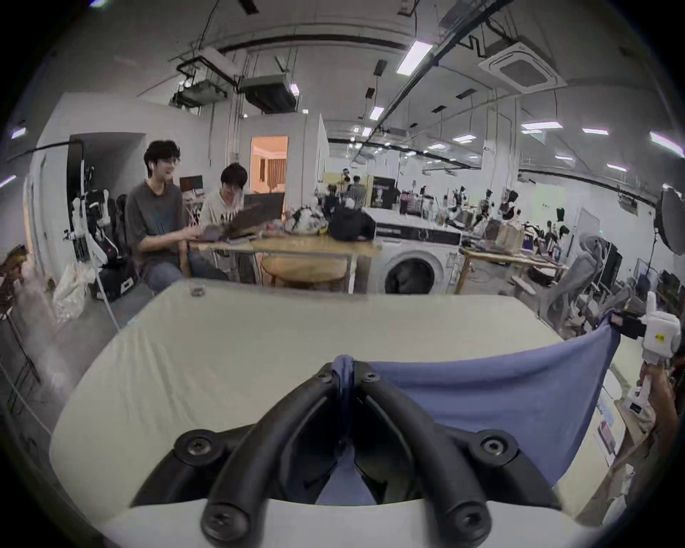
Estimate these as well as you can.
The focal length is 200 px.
In the real scene, the point at (432,186) and the point at (241,169) are separated by 7.54 meters, point to point.
The range from the camera to the point at (213,116) is 3.58 meters.
Along the camera's viewing axis, the point at (303,154) is 5.02 meters out.
Of the point at (432,186) and the point at (241,169), the one with the larger depth is the point at (432,186).
The distance from the camera to the point at (445,282) is 1.29 meters.
The estimated depth of the point at (499,346) from the camera is 0.60 meters.
Going straight from the point at (303,154) to the point at (499,346) covers 5.99 meters.
The vector from the point at (445,282) to the point at (213,116) has a length of 6.38 meters.
